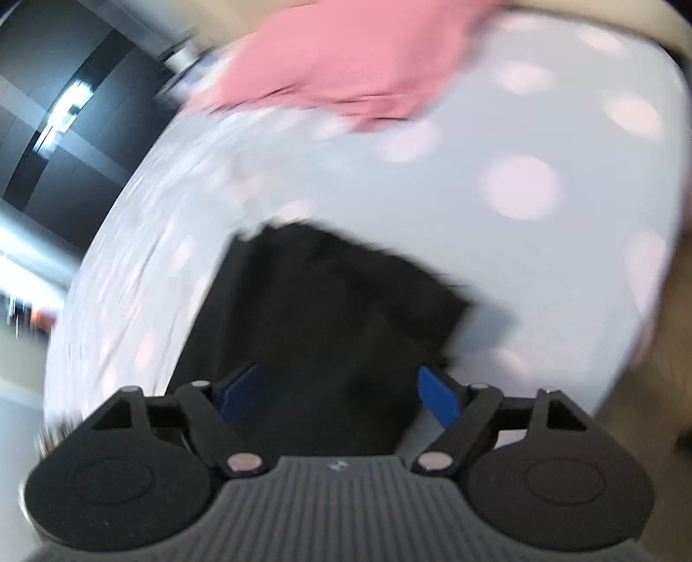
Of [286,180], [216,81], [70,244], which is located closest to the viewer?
[286,180]

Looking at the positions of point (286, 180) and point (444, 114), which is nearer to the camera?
point (444, 114)

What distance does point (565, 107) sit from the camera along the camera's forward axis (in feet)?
0.818

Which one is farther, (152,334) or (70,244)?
(70,244)

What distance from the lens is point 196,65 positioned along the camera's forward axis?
130.1cm

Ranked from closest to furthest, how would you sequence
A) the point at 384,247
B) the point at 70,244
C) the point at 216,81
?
1. the point at 384,247
2. the point at 216,81
3. the point at 70,244

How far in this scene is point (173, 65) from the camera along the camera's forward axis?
1337 mm

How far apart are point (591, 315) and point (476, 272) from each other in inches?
4.01

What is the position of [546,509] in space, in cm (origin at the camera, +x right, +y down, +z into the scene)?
(3.6, 3.8, 3.9)

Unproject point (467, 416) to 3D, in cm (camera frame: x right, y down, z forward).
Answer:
(3.2, 3.2, 7.3)

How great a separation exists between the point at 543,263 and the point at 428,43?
1.155 feet

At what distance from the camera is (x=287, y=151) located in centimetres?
47.9

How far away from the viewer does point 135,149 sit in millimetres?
1872

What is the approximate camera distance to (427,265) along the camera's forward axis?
27.3 cm

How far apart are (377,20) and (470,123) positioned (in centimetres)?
26.3

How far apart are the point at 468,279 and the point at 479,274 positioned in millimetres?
10

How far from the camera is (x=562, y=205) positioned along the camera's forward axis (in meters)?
0.224

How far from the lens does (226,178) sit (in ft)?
1.832

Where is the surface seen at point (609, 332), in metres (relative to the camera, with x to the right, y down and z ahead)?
(0.193, 0.029, 0.172)

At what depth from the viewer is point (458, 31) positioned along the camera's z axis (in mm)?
331

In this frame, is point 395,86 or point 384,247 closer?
point 384,247

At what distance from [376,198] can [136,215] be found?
875mm

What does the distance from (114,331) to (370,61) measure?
735 millimetres
